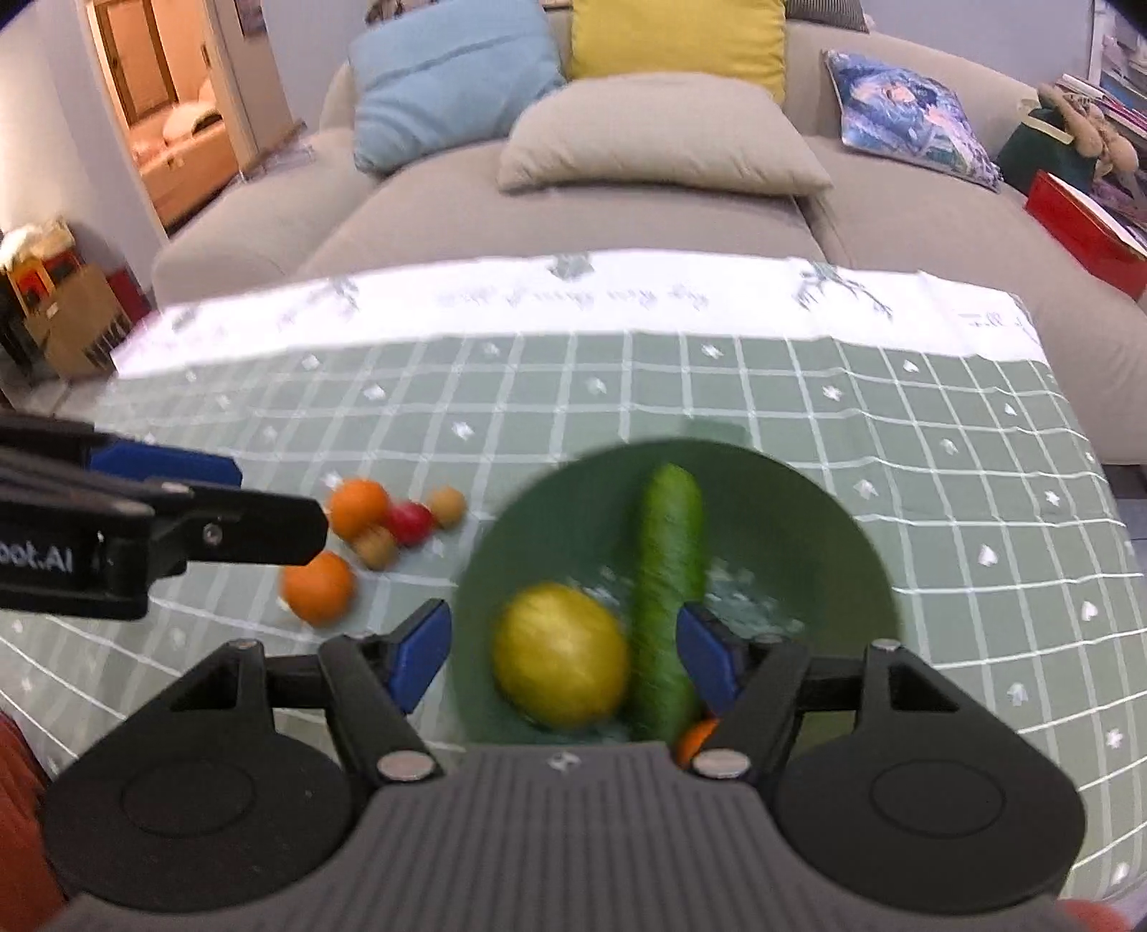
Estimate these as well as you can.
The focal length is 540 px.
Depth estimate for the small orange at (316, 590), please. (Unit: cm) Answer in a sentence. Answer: The distance from the camera to the small orange at (316, 590) is 28.6 centimetres.
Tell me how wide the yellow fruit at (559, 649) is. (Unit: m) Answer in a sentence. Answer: For the yellow fruit at (559, 649), the width is 0.066 metres.
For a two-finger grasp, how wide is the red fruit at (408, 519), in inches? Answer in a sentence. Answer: Width-wise, the red fruit at (408, 519) comes in at 1.2 inches.
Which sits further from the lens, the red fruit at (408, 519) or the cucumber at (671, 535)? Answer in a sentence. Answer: Between the cucumber at (671, 535) and the red fruit at (408, 519), the one lying at greater depth is the red fruit.
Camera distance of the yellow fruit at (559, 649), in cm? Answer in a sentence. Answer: In this image, the depth of the yellow fruit at (559, 649) is roughly 22.1 centimetres.
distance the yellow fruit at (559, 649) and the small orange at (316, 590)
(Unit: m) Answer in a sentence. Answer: The vector from the yellow fruit at (559, 649) to the small orange at (316, 590) has a length of 0.157 metres.
